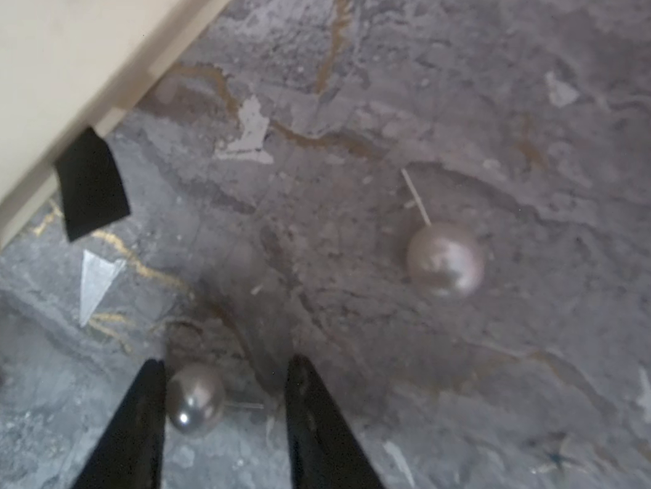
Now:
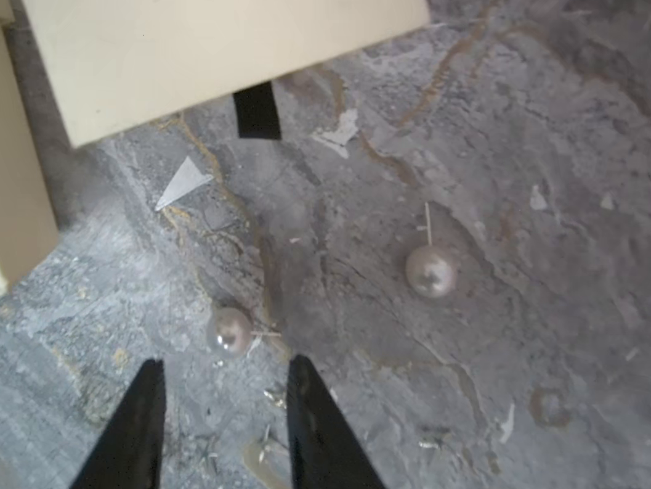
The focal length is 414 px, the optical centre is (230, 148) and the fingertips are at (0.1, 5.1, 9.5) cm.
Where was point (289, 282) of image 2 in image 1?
[274, 341]
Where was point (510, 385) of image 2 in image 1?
[628, 348]
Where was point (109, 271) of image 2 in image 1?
[68, 412]
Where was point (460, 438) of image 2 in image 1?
[585, 438]
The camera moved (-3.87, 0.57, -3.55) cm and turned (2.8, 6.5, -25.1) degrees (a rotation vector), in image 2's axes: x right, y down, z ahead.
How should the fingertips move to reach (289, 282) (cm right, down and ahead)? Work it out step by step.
In image 1: (274, 341)
Lens distortion: small
With the camera's turn undone = (274, 341) rotated by (-2.8, -6.5, 25.1) degrees = (136, 357)
Parallax in x = 136 − 289 = -153 px
Pixels from centre = 136 − 230 = -94 px
Depth = (focal length × move right − pixels from centre × move ahead) ÷ parallax = (414 × (-3.87) − (-94) × (-3.55)) ÷ (-153) = (-1602.18 − 333.7) ÷ (-153) = -1935.88 ÷ (-153) = 12.7 cm
Right of the camera ≈ 1.8 cm
Down from the camera ≈ 3.8 cm
Offset = (right, down, depth) − fingertips = (1.8, 3.8, 12.7) − (0.1, 5.1, 9.5) = (1.7, -1.3, 3.2) cm
Is that point where the fingertips would close? no
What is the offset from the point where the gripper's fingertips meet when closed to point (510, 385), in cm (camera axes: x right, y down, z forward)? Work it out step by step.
In image 1: (628, 348)
Lens distortion: small
With the camera's turn undone = (628, 348) rotated by (-2.8, -6.5, 25.1) degrees = (443, 490)
Parallax in y = 490 − 385 = 105 px
Pixels from centre = 490 − 148 = 342 px
Depth = (focal length × move down − pixels from centre × move ahead) ÷ parallax = (414 × 0.57 − 342 × (-3.55)) ÷ 105 = (235.98 − (-1214.1)) ÷ 105 = 1450.08 ÷ 105 = 13.8 cm
Right of the camera ≈ 9.4 cm
Down from the camera ≈ 7.4 cm
Offset = (right, down, depth) − fingertips = (9.4, 7.4, 13.8) − (0.1, 5.1, 9.5) = (9.3, 2.3, 4.3) cm
Is that point where the fingertips would close? no
